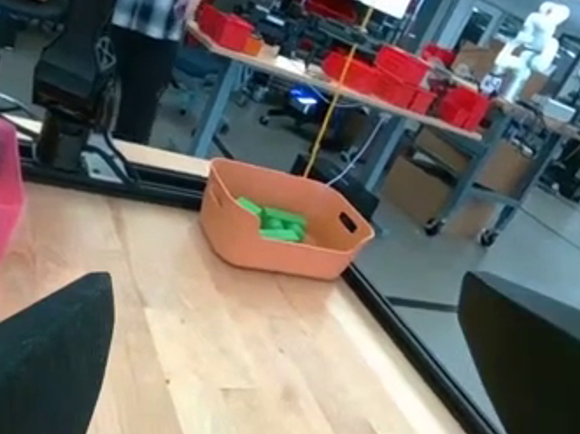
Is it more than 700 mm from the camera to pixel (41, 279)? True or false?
false
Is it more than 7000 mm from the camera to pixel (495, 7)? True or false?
false
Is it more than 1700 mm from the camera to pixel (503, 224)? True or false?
true
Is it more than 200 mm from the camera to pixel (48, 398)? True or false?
false
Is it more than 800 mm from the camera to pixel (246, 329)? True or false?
false
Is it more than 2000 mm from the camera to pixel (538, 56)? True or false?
true
